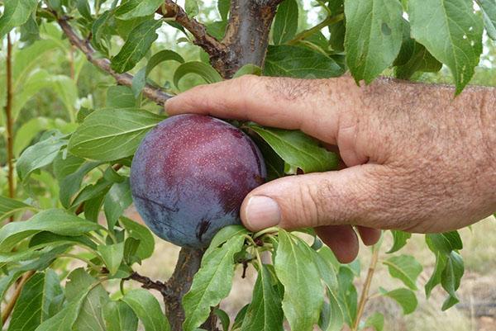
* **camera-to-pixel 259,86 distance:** 53.1 centimeters.
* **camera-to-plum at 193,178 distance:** 49.6 centimeters.
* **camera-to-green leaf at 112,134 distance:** 54.0 centimeters.
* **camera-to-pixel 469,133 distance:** 53.2 centimeters.
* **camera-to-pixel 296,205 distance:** 52.6 centimeters.
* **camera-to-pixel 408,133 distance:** 52.4 centimeters.
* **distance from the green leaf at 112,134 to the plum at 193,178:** 6.7 centimeters.
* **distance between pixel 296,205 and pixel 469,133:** 9.8 centimeters.
